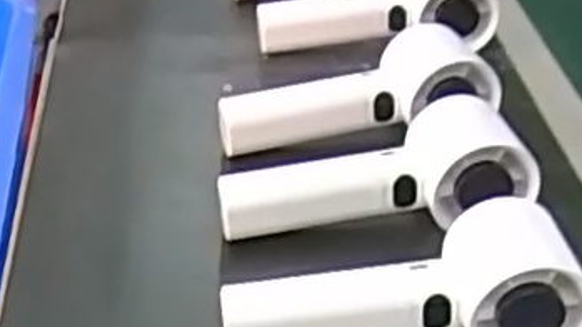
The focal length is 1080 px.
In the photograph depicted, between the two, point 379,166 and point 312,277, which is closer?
point 312,277

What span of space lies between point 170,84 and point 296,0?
0.10m

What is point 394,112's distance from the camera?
0.62 m

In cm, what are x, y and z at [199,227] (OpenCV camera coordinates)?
(-4.7, 3.3, 56.2)

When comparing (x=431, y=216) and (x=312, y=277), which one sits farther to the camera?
(x=431, y=216)

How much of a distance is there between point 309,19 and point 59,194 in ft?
0.72

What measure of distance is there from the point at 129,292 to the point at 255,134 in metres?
0.13

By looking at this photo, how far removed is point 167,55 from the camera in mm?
754

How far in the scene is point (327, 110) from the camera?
0.62 m

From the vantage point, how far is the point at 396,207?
55.4 cm

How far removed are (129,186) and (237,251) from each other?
3.30 inches

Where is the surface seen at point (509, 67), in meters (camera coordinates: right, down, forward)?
(0.146, -0.064, 0.711)

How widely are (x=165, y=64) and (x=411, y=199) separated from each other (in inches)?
10.17

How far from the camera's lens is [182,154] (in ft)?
2.00

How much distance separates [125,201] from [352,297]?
0.561 ft

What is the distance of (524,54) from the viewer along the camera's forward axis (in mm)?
735

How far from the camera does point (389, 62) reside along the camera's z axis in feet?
2.06

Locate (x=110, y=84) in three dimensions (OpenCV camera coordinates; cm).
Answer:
(-11.5, -5.1, 69.3)

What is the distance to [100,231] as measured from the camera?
1.843 feet

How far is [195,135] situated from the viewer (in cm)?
61.9
